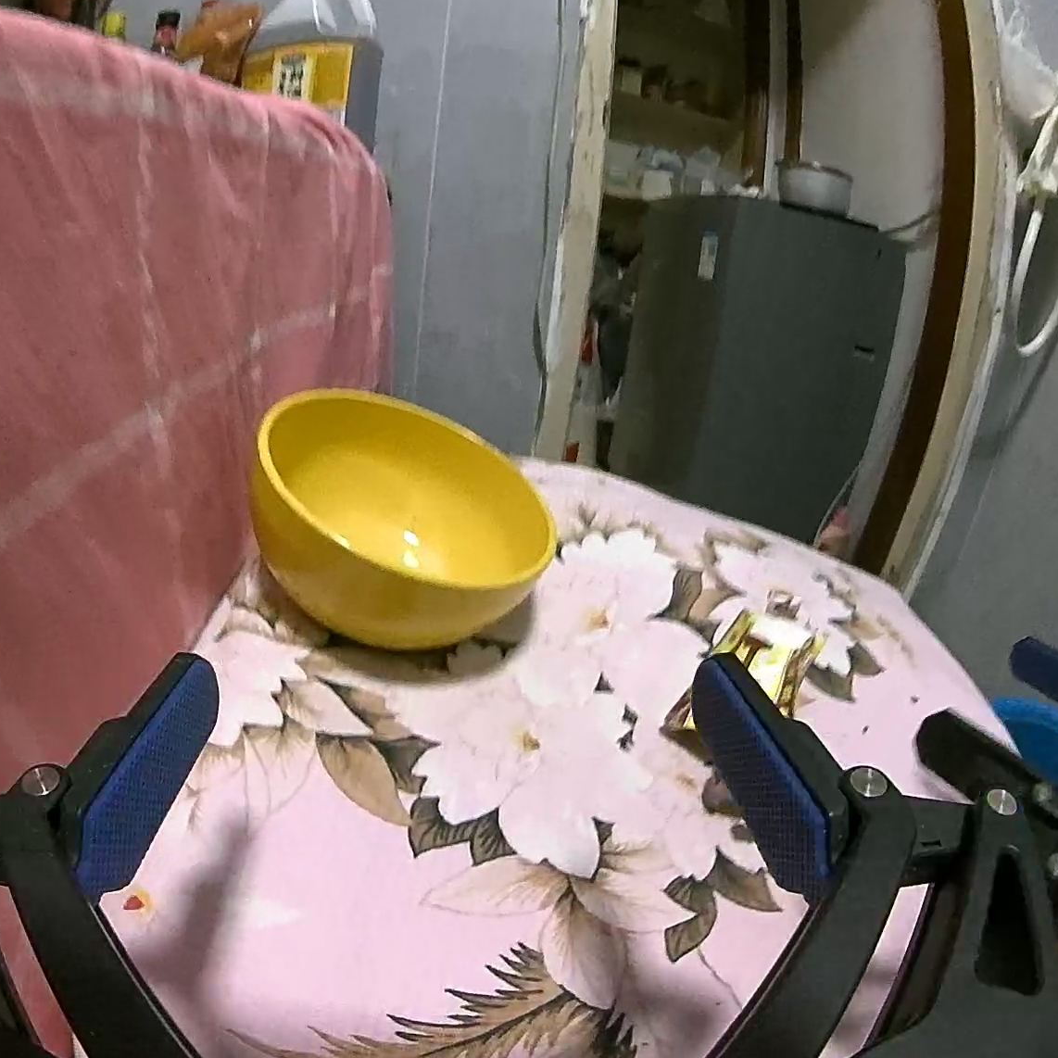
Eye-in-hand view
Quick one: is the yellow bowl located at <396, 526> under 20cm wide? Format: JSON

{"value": true}

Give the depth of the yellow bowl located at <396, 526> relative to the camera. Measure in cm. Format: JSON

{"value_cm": 30.7}

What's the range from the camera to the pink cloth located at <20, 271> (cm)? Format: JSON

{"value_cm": 10.0}

